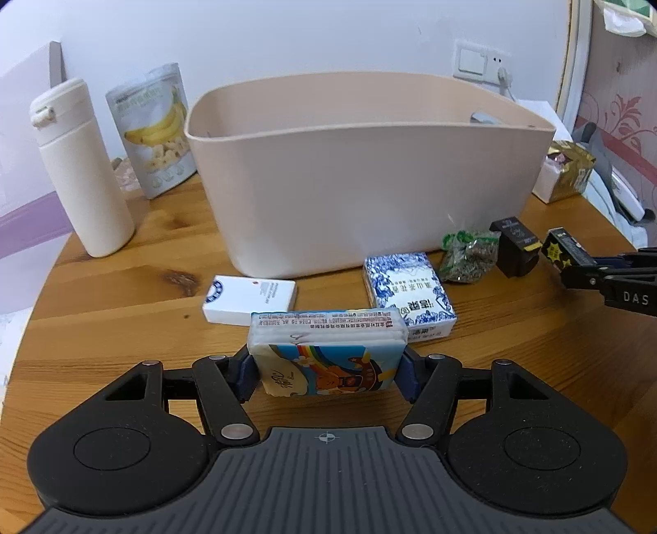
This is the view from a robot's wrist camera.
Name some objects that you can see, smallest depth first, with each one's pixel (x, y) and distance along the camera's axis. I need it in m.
- beige plastic bin: [308, 174], 0.157 m
- blue and white box: [409, 283], 0.196 m
- small white box: [232, 300], 0.198 m
- small black box: [519, 248], 0.208 m
- banana snack pouch: [149, 111], 0.283 m
- gold package: [575, 164], 0.284 m
- white wall socket: [472, 61], 0.500 m

